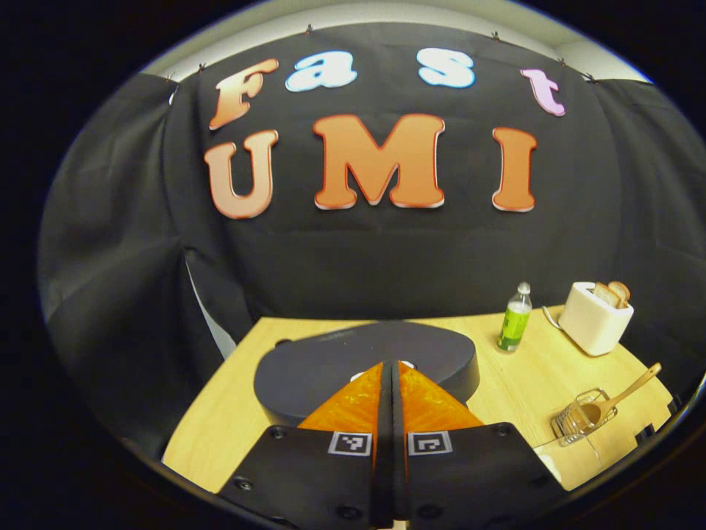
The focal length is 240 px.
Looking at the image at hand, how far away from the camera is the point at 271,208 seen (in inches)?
27.40

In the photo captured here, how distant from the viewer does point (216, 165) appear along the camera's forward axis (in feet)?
2.179

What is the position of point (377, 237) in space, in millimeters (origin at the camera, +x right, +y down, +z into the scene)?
(71, -91, 675)

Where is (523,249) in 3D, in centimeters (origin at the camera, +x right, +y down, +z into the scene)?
(54.5, -6.1, 61.3)

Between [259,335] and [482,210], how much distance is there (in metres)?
0.821

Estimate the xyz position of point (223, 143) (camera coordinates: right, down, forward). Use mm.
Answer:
(-469, -474, 627)

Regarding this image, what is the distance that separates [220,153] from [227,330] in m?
0.862

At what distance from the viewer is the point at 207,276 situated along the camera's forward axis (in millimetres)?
896

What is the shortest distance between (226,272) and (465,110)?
1112mm

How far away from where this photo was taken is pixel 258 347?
24.80 inches

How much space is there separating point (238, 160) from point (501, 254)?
0.924 meters

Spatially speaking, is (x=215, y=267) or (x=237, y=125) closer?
(x=237, y=125)

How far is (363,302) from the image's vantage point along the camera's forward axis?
2.495ft

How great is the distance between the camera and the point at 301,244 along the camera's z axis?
727 mm

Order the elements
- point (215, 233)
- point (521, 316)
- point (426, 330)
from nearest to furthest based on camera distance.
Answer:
point (426, 330) < point (521, 316) < point (215, 233)

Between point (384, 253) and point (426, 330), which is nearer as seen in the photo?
point (426, 330)

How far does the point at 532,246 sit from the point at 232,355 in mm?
1016

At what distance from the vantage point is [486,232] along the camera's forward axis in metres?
0.619

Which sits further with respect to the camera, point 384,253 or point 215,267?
point 215,267

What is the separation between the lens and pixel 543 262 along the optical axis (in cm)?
61.3

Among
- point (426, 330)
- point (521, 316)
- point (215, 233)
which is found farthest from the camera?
point (215, 233)

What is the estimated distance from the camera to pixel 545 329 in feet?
1.731

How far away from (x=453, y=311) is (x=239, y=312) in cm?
90.4
